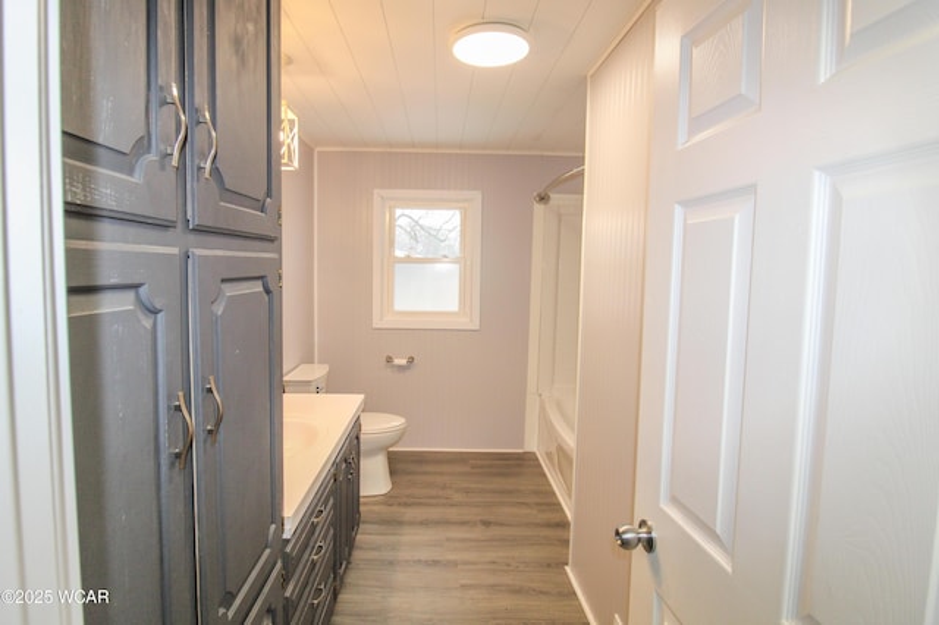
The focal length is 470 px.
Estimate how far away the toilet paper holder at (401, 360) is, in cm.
375.4
